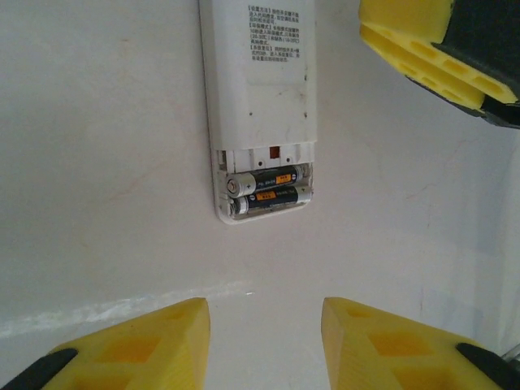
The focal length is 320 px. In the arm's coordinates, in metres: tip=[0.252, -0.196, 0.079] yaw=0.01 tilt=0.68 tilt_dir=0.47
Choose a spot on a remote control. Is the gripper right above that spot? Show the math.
Remote control: pixel (258, 74)
Going straight down, the gripper lands at: (181, 252)
Gap right in the picture ~ 0.032 m
Gap up in the picture ~ 0.078 m
Picture right, in the arm's axes = (cos(yaw), sin(yaw)) = (cos(0.01), sin(0.01)) = (1.000, 0.010)
Picture up, in the arm's axes = (-sin(yaw), cos(yaw)) = (-0.010, 1.000)
Move = gap right * picture right + gap up * picture up = 0.032 * (1.000, 0.010) + 0.078 * (-0.010, 1.000) = (0.031, 0.078) m
Goal = tip + move = (0.252, -0.196) + (0.031, 0.078) = (0.283, -0.118) m
Distance to move = sqrt(0.031**2 + 0.078**2) = 0.084 m
Lined up (within 0.02 m)? 0.084 >= 0.02, so no
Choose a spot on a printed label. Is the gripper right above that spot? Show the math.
Printed label: pixel (279, 32)
Going straight down, the gripper lands at: (181, 252)
Gap right in the picture ~ 0.042 m
Gap up in the picture ~ 0.096 m
Picture right, in the arm's axes = (cos(yaw), sin(yaw)) = (cos(0.01), sin(0.01)) = (1.000, 0.010)
Picture up, in the arm's axes = (-sin(yaw), cos(yaw)) = (-0.010, 1.000)
Move = gap right * picture right + gap up * picture up = 0.042 * (1.000, 0.010) + 0.096 * (-0.010, 1.000) = (0.041, 0.096) m
Goal = tip + move = (0.252, -0.196) + (0.041, 0.096) = (0.293, -0.100) m
Distance to move = sqrt(0.041**2 + 0.096**2) = 0.104 m
Lined up (within 0.02 m)? 0.104 >= 0.02, so no
